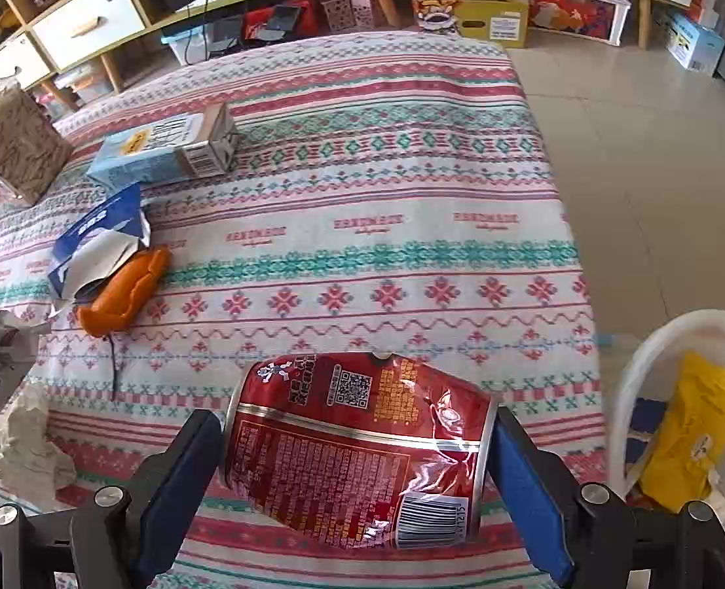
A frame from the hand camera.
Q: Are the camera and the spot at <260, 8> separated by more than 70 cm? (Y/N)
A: Y
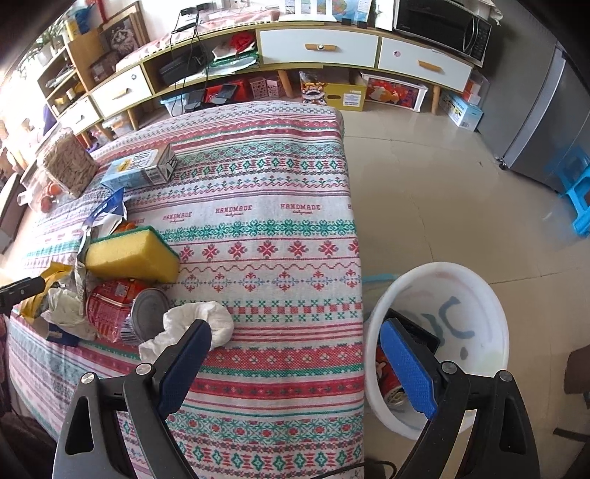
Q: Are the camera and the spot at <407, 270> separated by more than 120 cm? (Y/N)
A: N
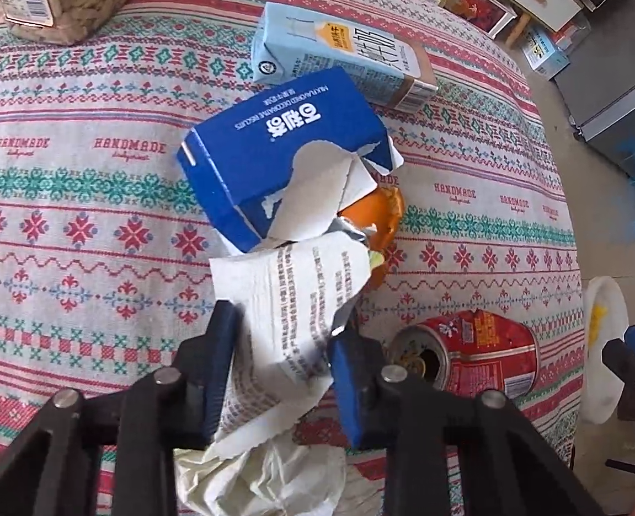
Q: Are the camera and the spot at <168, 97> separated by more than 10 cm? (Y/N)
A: Y
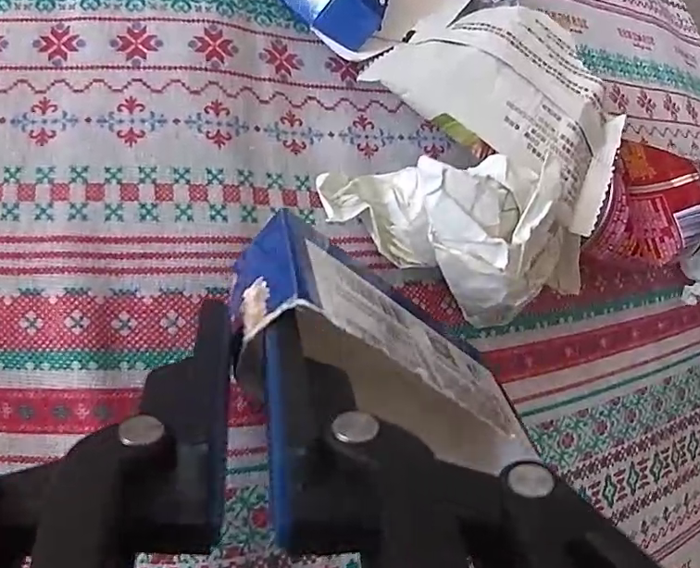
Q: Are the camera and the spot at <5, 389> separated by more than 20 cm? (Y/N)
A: N
